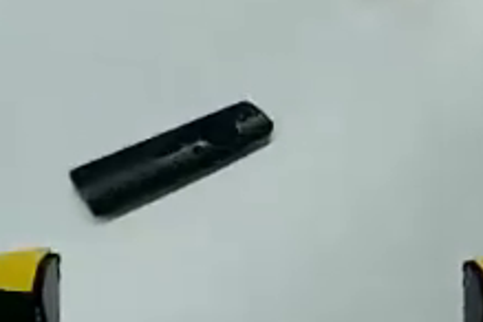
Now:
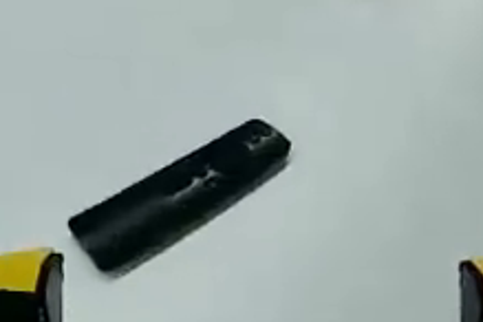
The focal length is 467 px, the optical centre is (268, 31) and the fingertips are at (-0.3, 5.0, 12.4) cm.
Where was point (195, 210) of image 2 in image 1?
[184, 171]
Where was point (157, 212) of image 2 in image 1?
[150, 171]
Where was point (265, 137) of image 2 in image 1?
[252, 118]
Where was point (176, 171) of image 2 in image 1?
[170, 138]
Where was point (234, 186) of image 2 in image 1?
[221, 154]
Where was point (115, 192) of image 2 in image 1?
[114, 152]
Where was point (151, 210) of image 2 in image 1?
[145, 169]
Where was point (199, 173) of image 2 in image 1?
[189, 140]
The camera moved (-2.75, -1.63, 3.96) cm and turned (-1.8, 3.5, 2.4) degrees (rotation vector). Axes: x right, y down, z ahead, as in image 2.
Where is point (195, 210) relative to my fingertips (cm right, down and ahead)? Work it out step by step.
In image 1: (184, 171)
Lens distortion: too large to triangulate
Depth ≈ 24.9 cm
Right of the camera ≈ -4.1 cm
Down from the camera ≈ 10.2 cm
From the fingertips = (right, down, depth) - fingertips = (-4.1, 10.2, 24.9) - (-0.3, 5.0, 12.4) = (-3.8, 5.2, 12.5) cm
Would the fingertips close on that exact spot? no
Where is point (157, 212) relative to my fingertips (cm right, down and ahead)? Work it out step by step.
In image 1: (150, 171)
Lens distortion: too large to triangulate
Depth ≈ 23.9 cm
Right of the camera ≈ -6.1 cm
Down from the camera ≈ 10.0 cm
From the fingertips = (right, down, depth) - fingertips = (-6.1, 10.0, 23.9) - (-0.3, 5.0, 12.4) = (-5.8, 5.0, 11.5) cm
Would the fingertips close on that exact spot? no
